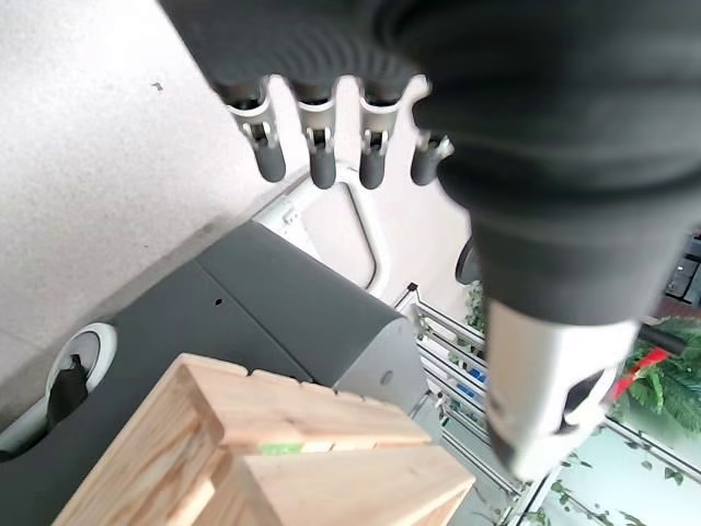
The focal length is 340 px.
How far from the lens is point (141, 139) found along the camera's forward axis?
0.475 metres

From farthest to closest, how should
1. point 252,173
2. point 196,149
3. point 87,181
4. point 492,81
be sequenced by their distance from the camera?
point 252,173 → point 196,149 → point 87,181 → point 492,81

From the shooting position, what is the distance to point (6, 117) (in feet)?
1.262

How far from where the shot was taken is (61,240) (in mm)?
460

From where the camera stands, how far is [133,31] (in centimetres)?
42.7

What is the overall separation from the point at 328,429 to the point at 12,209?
477 millimetres

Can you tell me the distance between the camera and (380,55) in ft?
0.226

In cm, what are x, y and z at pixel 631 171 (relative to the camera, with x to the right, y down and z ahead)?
(3.7, -1.5, 4.7)

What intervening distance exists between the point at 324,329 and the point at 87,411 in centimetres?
30.7

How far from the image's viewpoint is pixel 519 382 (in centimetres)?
7.1

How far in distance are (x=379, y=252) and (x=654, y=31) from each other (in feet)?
2.640

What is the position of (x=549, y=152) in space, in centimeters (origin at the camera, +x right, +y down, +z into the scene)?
(2.7, -1.8, 4.9)

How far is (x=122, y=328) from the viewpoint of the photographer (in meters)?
0.491

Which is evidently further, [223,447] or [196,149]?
[196,149]

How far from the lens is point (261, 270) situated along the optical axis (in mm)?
493

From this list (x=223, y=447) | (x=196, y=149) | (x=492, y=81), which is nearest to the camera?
(x=492, y=81)

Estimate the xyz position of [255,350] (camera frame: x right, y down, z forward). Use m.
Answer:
(-0.123, 0.081, 0.408)

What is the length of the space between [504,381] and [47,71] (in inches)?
22.47

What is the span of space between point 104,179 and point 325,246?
402mm

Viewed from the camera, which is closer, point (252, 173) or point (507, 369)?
point (507, 369)

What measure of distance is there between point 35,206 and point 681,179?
0.599 m

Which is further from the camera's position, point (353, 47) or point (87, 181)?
point (87, 181)

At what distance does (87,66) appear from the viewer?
0.413m
